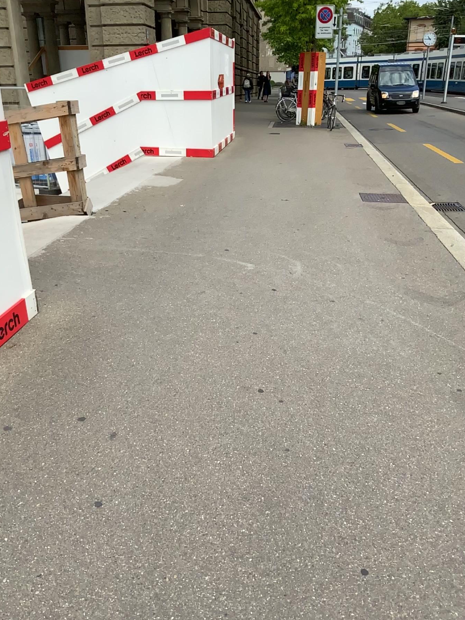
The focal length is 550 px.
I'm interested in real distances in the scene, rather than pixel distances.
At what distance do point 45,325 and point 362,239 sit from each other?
116 inches

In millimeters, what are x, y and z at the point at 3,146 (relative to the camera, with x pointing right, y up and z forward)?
(-1203, 860, 2908)

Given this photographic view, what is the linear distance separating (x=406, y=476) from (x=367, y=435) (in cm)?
27

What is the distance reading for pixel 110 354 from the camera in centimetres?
292

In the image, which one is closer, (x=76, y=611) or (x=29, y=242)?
(x=76, y=611)

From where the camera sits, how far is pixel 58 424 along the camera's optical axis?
7.63ft

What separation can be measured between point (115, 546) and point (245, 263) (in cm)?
290

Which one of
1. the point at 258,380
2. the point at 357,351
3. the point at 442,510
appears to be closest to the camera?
the point at 442,510

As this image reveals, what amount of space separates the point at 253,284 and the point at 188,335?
0.96m

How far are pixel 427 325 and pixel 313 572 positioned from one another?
80.7 inches

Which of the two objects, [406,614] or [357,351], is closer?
[406,614]

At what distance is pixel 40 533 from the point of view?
69.8 inches

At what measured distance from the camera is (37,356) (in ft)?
9.40

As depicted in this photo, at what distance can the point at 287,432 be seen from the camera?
91.0 inches

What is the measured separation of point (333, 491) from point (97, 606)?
885 millimetres

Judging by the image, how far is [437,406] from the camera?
99.3 inches

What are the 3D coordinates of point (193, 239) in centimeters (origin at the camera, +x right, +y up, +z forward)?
(-35, 62, 493)

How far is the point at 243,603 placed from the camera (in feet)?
5.08

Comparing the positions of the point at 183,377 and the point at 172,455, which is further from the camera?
the point at 183,377

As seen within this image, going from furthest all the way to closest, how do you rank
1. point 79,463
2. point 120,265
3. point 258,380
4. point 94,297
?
point 120,265 → point 94,297 → point 258,380 → point 79,463

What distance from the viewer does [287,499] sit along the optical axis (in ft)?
6.37

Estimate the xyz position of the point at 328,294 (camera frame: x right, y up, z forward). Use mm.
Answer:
(657, 106, 3773)

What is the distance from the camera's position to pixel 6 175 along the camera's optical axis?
9.83ft
